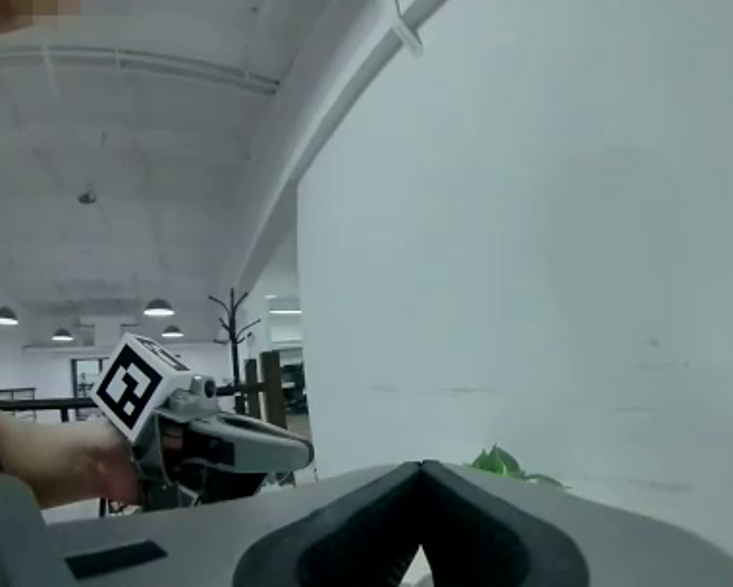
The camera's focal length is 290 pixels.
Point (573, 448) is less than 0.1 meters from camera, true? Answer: Nope
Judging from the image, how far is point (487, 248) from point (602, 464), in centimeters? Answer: Approximately 43.3 centimeters
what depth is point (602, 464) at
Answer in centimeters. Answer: Approximately 30.1 centimeters
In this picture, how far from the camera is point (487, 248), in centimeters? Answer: Approximately 53.3 centimeters
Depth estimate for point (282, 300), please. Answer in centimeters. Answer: Approximately 487.8 centimeters
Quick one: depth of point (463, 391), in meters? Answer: Approximately 0.560 meters
